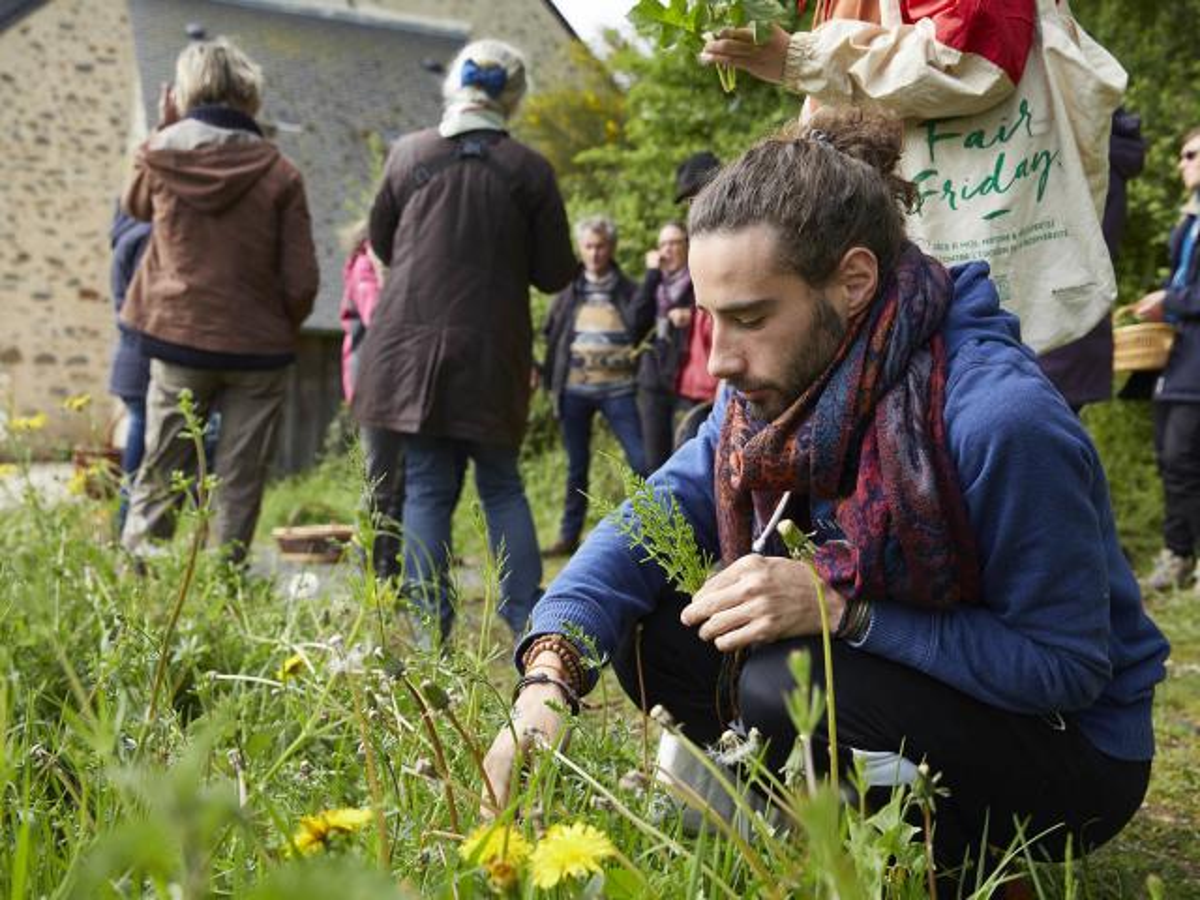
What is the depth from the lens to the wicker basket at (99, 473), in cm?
520.7
